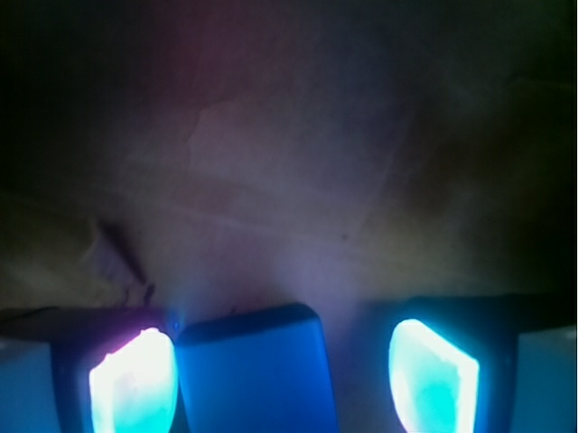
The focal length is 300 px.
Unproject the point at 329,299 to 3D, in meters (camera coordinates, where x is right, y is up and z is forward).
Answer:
(0.013, -0.019, 0.072)

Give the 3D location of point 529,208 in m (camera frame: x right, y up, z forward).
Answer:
(0.078, 0.004, 0.085)

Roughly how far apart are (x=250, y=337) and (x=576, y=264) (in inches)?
4.24

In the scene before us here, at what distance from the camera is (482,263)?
8.4cm

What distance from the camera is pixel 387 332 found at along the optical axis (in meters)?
0.08

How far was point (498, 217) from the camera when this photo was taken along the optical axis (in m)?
0.08

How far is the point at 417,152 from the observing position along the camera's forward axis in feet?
0.26

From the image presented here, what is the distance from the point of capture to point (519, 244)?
86mm

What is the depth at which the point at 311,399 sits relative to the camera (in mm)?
63

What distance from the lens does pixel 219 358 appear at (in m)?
0.06

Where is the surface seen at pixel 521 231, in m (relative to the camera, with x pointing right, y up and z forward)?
(0.075, -0.003, 0.086)

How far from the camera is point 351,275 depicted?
74 mm

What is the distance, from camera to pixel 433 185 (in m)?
0.08

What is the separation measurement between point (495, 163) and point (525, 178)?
0.01 m

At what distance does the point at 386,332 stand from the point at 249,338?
1.47 inches
